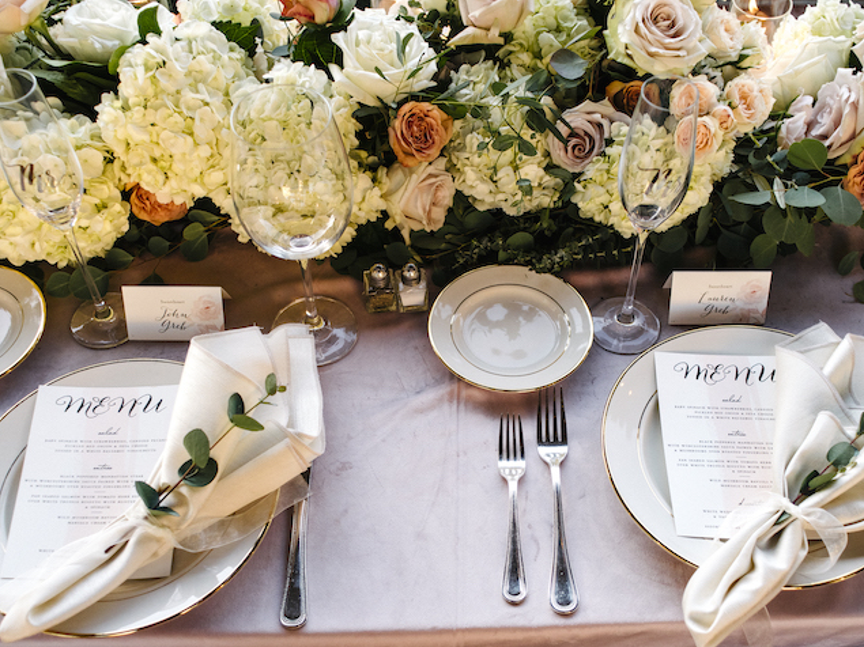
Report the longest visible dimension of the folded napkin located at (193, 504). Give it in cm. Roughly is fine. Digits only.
29

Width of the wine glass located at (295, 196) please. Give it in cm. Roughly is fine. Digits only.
9

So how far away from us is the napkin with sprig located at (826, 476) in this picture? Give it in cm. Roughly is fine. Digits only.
64

